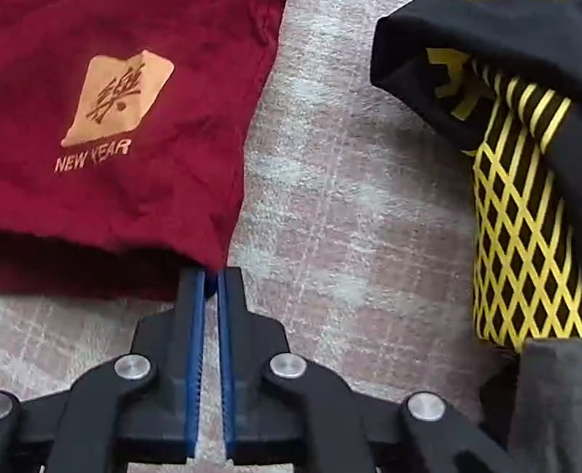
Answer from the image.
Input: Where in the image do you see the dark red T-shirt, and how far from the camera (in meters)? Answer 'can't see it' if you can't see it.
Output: column 3, row 84, 0.167 m
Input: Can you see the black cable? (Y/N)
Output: N.
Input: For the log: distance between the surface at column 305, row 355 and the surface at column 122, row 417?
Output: 0.113 m.
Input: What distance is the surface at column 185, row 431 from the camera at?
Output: 0.070 m.
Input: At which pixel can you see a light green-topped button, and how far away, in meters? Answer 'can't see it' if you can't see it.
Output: can't see it
